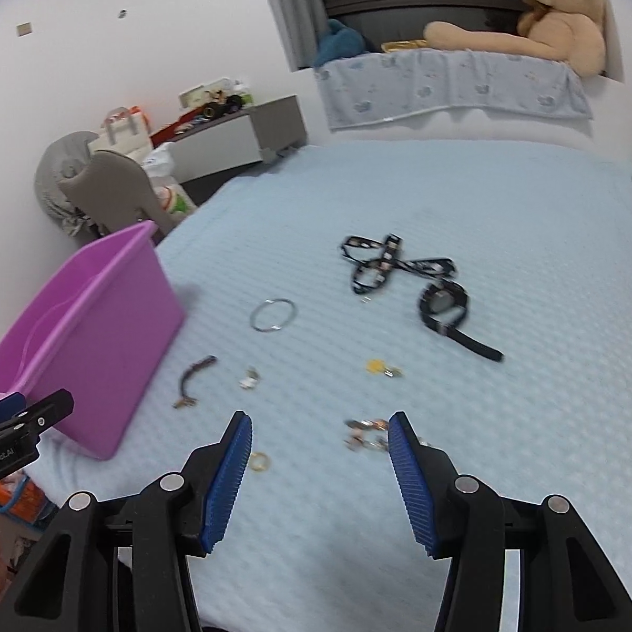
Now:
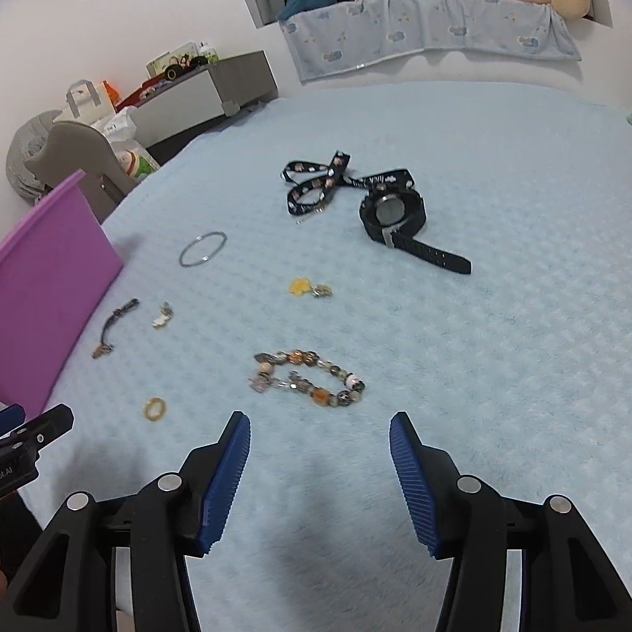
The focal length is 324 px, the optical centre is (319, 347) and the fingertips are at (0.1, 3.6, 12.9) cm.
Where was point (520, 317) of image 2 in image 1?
[535, 396]
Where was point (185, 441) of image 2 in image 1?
[293, 488]
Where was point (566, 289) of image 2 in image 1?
[568, 371]
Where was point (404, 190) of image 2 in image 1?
[451, 284]
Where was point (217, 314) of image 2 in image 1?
[305, 383]
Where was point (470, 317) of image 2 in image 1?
[501, 396]
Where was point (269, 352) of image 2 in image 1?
[358, 420]
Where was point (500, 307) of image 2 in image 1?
[522, 388]
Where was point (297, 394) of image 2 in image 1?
[383, 453]
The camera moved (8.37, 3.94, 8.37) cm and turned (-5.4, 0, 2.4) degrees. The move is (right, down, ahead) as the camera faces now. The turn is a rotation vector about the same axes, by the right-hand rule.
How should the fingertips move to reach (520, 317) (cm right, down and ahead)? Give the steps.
Match in image 1: (535, 396)
Lens distortion: too large to triangulate
Estimated depth ~ 21.6 cm
Right of the camera ~ 15.6 cm
Down from the camera ~ -2.3 cm
From the fingertips = (right, down, depth) - fingertips = (15.6, -2.3, 21.6) - (0.1, 3.6, 12.9) = (15.5, -5.9, 8.7) cm
Is that point where the fingertips would close? no
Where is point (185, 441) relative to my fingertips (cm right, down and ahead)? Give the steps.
Match in image 1: (293, 488)
Lens distortion: too large to triangulate
Estimated depth ~ 22.8 cm
Right of the camera ~ -10.4 cm
Down from the camera ~ 7.4 cm
From the fingertips = (right, down, depth) - fingertips = (-10.4, 7.4, 22.8) - (0.1, 3.6, 12.9) = (-10.5, 3.8, 9.9) cm
Is that point where the fingertips would close? no
